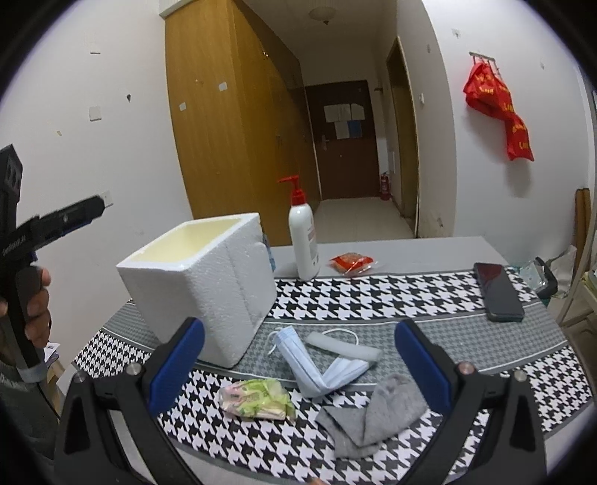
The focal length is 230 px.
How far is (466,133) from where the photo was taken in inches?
35.02

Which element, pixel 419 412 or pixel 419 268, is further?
pixel 419 268

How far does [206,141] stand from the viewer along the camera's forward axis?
4.480 feet

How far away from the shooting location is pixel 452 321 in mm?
280

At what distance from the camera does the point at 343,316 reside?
1.131 ft

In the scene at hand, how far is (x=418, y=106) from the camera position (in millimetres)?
1391

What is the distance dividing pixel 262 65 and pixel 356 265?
2.06 meters

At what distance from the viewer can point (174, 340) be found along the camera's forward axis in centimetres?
8.3

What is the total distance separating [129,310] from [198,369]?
1.023 feet

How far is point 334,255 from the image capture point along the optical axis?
1.716 feet

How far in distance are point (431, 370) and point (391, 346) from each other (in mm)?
231

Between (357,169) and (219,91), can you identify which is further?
(357,169)

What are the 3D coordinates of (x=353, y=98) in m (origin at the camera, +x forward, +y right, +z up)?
(3.023, 0.886, 2.523)

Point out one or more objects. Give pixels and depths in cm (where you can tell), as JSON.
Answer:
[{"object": "grey sock", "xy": [377, 414], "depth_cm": 16.3}, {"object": "white foam box", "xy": [203, 284], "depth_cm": 22.9}, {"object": "black phone", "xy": [498, 291]}, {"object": "white foam strip", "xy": [341, 345], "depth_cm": 27.5}, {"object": "red snack packet", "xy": [351, 261], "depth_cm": 44.4}, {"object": "pump bottle", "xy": [304, 243], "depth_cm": 41.7}]

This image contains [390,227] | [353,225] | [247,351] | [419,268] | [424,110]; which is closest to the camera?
[247,351]

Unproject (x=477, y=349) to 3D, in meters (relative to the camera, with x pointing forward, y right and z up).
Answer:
(0.219, 0.242, -0.130)

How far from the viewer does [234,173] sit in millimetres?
1444

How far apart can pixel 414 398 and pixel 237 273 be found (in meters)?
0.26
